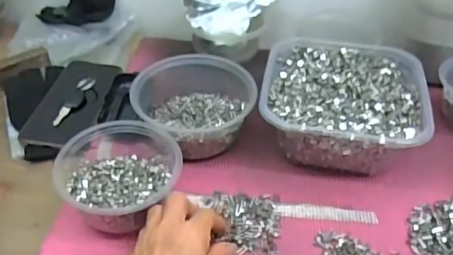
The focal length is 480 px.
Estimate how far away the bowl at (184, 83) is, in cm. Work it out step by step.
Edges: (129, 97), (257, 97)
Physical size ~ 14.5 cm
Size in the image = 257 - 129 = 128 px
Depth = focal length * physical size / size in the image = 480 * 14.5 / 128 = 54.4 cm
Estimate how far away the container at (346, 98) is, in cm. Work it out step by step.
Edges: (258, 108), (432, 109)
Physical size ~ 19.4 cm
Size in the image = sqrt((432 - 258)**2 + (109 - 108)**2) = 174 px
Depth = focal length * physical size / size in the image = 480 * 19.4 / 174 = 53.5 cm
